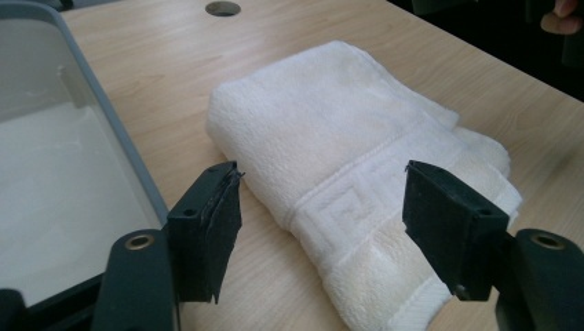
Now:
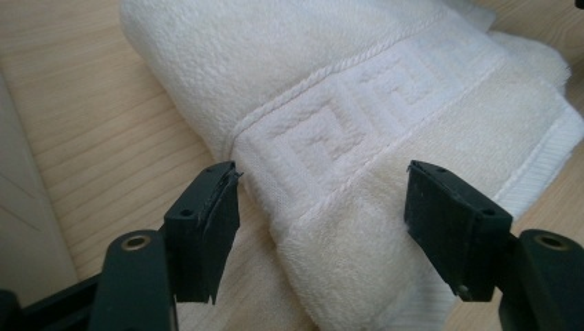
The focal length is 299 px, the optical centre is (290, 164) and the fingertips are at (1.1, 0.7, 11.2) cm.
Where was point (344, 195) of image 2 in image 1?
[365, 246]
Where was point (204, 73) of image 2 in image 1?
[274, 168]
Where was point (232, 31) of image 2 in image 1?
[290, 141]
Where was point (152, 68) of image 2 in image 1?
[230, 157]
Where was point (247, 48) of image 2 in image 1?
[301, 153]
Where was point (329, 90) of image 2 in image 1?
[352, 178]
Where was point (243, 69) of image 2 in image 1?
[299, 167]
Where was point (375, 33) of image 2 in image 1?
[379, 136]
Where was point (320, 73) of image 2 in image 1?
[346, 167]
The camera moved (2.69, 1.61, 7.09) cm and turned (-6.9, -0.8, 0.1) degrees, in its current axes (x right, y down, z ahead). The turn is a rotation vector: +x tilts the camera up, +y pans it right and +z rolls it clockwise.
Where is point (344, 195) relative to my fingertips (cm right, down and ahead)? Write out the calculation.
In image 1: (365, 246)
Lens distortion: small
Corrected for the turn = (365, 246) rotated by (6.9, 0.8, -0.1) degrees = (368, 208)
Shift in x = 368 - 344 = 24 px
Pixels from centre = 368 - 290 = 78 px
Depth = (focal length * move right - pixels from centre * move ahead) / shift = (299 * 2.69 - 78 * 7.09) / 24 = (804.31 - 553.02) / 24 = 251.29 / 24 = 10.5 cm
Right of the camera = (x - centre x) * depth / focal length = (344 - 290) * 10.5 / 299 = 1.9 cm
Down from the camera = (y - centre y) * depth / focal length = (195 - 164) * 10.5 / 299 = 1.1 cm
From the fingertips = (right, down, depth) - fingertips = (1.9, 1.1, 10.5) - (1.1, 0.7, 11.2) = (0.8, 0.4, -0.7) cm
Between the fingers? yes
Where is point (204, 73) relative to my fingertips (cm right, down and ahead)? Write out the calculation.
In image 1: (274, 168)
Lens distortion: small
Corrected for the turn = (274, 168) rotated by (6.9, 0.8, -0.1) degrees = (278, 132)
Shift in x = 278 - 204 = 74 px
Pixels from centre = 278 - 290 = -12 px
Depth = (focal length * move right - pixels from centre * move ahead) / shift = (299 * 2.69 - (-12) * 7.09) / 74 = (804.31 - (-85.08)) / 74 = 889.39 / 74 = 12.0 cm
Right of the camera = (x - centre x) * depth / focal length = (204 - 290) * 12.0 / 299 = -3.5 cm
Down from the camera = (y - centre y) * depth / focal length = (73 - 164) * 12.0 / 299 = -3.7 cm
From the fingertips = (right, down, depth) - fingertips = (-3.5, -3.7, 12.0) - (1.1, 0.7, 11.2) = (-4.6, -4.4, 0.8) cm
Between the fingers? no
